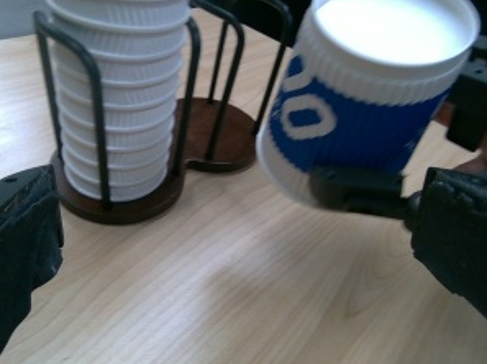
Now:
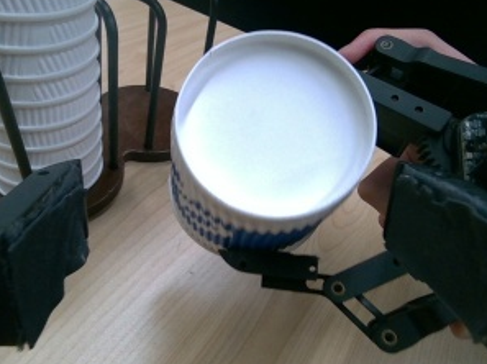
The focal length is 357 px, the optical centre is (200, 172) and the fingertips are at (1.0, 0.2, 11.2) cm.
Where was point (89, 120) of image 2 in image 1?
[164, 127]
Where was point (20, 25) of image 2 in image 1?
[124, 36]
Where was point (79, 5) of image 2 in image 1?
[175, 22]
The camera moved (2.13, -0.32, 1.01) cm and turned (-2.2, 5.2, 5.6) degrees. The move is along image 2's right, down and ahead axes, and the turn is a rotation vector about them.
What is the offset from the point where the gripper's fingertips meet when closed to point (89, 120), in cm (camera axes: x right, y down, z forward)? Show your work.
Match in image 1: (164, 127)
Lens distortion: small
With the camera's turn undone = (164, 127) rotated by (2.2, -5.2, -5.6) degrees = (126, 118)
Disparity in x = 126 − 89 = 37 px
Pixels from centre = 126 − 200 = -74 px
Depth = (focal length × move right − pixels from centre × move ahead) / disparity = (357 × 2.13 − (-74) × 1.01) / 37 = (760.41 − (-74.74)) / 37 = 835.15 / 37 = 22.6 cm
Right of the camera = (x − centre x) × depth / focal length = (89 − 200) × 22.6 / 357 = -7.0 cm
Down from the camera = (y − centre y) × depth / focal length = (120 − 172) × 22.6 / 357 = -3.3 cm
Offset = (right, down, depth) − fingertips = (-7.0, -3.3, 22.6) − (1.0, 0.2, 11.2) = (-8.0, -3.5, 11.4) cm
Between the fingers? no
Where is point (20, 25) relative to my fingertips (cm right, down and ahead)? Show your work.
Match in image 1: (124, 36)
Lens distortion: small
With the camera's turn undone = (124, 36) rotated by (2.2, -5.2, -5.6) degrees = (74, 26)
Disparity in x = 74 − 20 = 54 px
Pixels from centre = 74 − 200 = -126 px
Depth = (focal length × move right − pixels from centre × move ahead) / disparity = (357 × 2.13 − (-126) × 1.01) / 54 = (760.41 − (-127.26)) / 54 = 887.67 / 54 = 16.4 cm
Right of the camera = (x − centre x) × depth / focal length = (20 − 200) × 16.4 / 357 = -8.3 cm
Down from the camera = (y − centre y) × depth / focal length = (25 − 172) × 16.4 / 357 = -6.8 cm
Offset = (right, down, depth) − fingertips = (-8.3, -6.8, 16.4) − (1.0, 0.2, 11.2) = (-9.3, -7.0, 5.2) cm
Between the fingers? no
